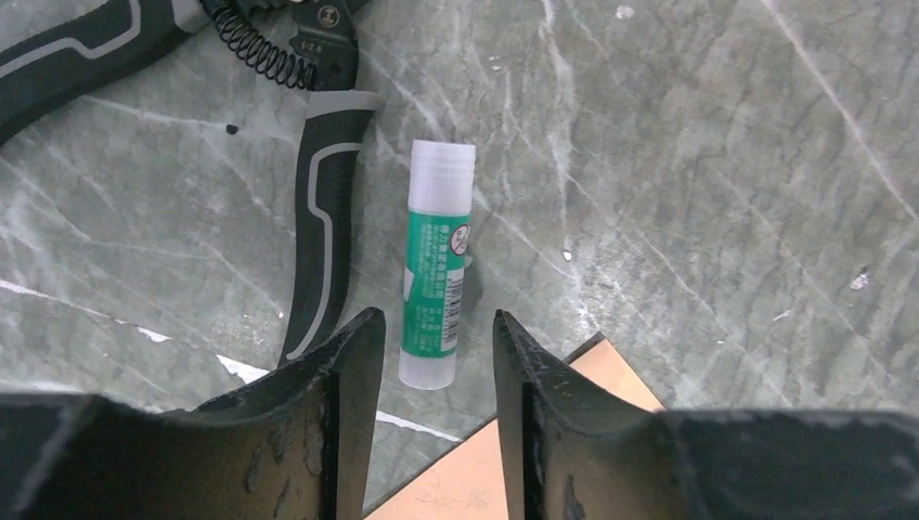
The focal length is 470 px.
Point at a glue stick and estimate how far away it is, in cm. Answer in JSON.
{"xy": [441, 159], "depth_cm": 13.7}
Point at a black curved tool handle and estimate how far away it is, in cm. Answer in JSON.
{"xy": [87, 53], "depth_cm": 13.5}
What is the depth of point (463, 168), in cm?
13.9
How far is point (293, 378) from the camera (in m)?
0.089
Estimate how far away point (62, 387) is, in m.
0.174
